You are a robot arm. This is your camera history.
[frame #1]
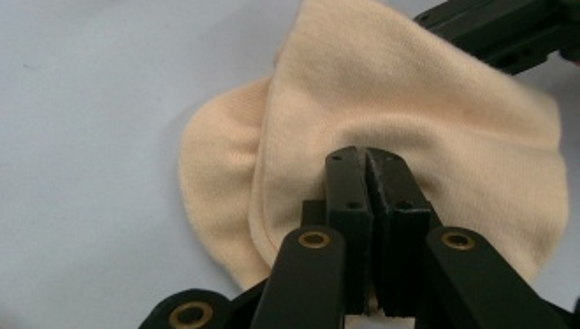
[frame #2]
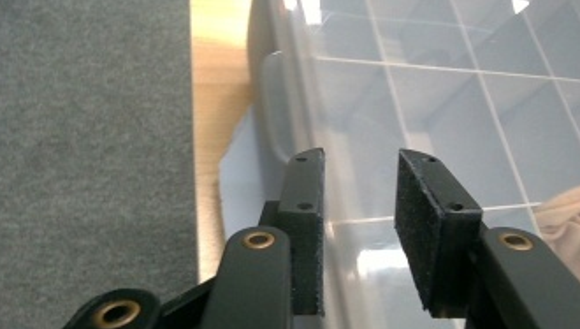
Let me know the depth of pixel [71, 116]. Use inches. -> 35.6
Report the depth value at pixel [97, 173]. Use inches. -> 34.0
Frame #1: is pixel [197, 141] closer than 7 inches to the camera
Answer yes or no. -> Yes
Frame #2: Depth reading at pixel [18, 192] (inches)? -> 32.0
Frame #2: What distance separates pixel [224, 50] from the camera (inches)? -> 10.4
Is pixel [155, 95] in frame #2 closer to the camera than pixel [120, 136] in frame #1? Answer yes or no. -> No
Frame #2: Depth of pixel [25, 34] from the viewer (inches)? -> 37.9
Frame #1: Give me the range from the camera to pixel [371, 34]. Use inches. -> 3.1
